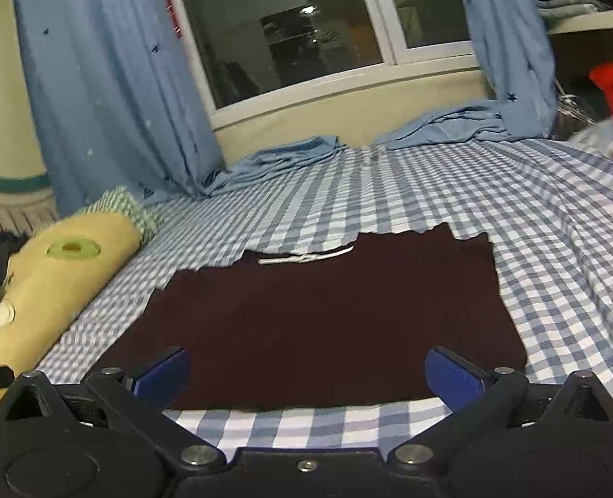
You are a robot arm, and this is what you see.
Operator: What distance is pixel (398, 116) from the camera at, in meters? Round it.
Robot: about 1.37 meters
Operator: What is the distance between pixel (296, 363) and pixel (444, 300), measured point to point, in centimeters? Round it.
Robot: about 18 centimeters
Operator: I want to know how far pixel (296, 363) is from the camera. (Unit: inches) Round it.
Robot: about 15 inches
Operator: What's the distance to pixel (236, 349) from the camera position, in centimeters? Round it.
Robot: about 42 centimeters
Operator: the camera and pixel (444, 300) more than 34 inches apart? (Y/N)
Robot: N
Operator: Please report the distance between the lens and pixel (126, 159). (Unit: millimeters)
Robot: about 1516 millimeters
